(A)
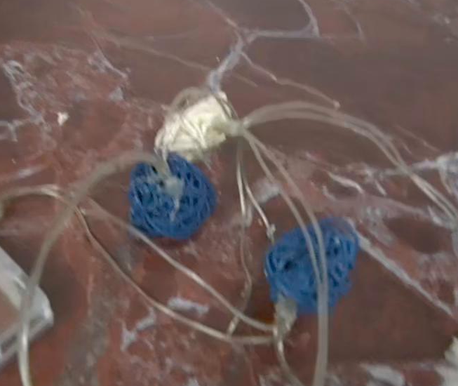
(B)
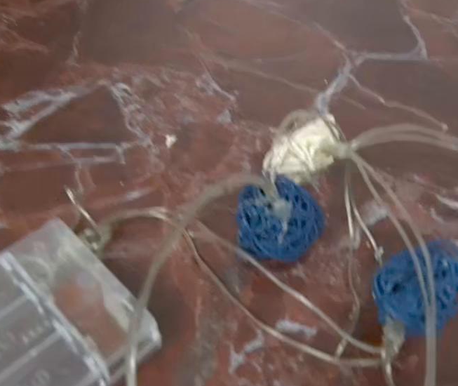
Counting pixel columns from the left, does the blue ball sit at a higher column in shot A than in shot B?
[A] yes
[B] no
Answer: B
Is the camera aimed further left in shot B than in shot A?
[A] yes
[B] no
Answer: A
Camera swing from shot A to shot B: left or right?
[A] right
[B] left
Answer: B
